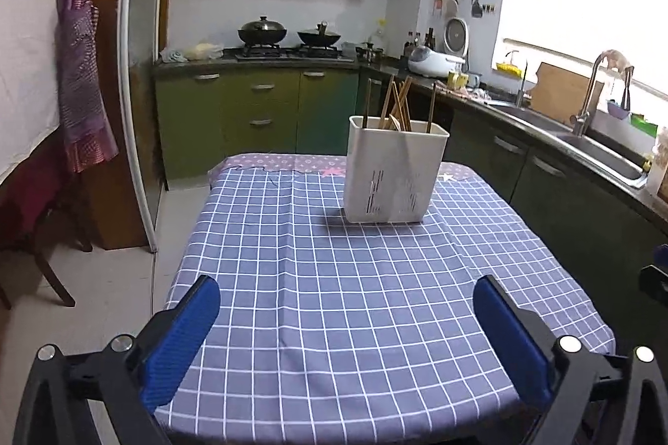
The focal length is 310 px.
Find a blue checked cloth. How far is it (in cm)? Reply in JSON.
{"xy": [364, 296], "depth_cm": 36.2}
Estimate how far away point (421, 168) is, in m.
0.456
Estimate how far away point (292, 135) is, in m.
1.969
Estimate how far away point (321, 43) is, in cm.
190.4
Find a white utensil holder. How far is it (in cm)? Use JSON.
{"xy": [395, 172], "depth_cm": 45.3}
